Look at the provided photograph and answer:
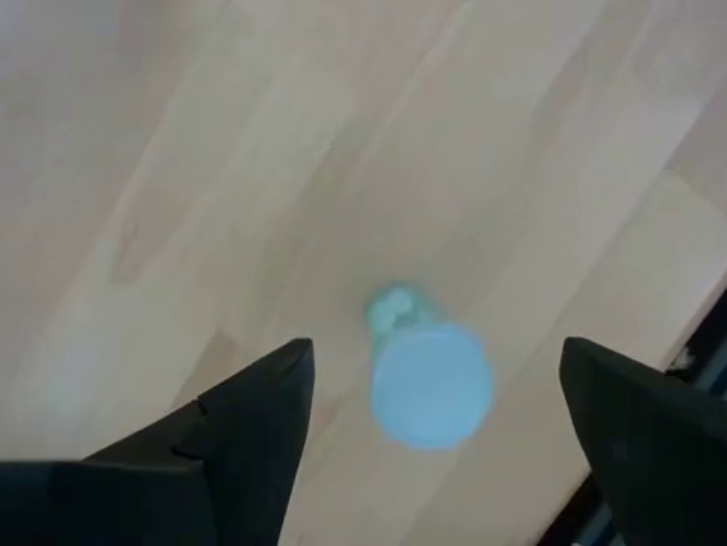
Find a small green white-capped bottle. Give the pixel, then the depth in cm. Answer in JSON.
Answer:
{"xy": [423, 381], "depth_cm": 10.1}

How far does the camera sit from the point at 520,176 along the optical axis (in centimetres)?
15.8

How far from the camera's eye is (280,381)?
0.08 m

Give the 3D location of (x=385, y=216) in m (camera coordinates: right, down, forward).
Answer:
(0.007, -0.018, 0.158)

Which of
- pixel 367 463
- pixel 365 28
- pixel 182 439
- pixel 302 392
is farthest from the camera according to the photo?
pixel 367 463

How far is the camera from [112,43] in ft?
0.48

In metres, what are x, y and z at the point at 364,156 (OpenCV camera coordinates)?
(0.000, -0.036, 0.154)

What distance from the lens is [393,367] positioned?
0.10m

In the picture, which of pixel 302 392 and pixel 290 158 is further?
pixel 290 158

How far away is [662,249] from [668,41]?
6.8cm

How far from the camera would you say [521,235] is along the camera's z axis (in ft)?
0.53

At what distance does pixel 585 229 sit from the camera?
16.2 cm

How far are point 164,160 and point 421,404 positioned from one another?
0.11 metres

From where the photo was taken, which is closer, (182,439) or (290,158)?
(182,439)

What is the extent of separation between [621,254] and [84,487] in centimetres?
16.8

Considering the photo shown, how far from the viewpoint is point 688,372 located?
175 mm

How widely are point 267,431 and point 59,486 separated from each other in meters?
0.04

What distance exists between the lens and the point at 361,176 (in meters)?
0.15
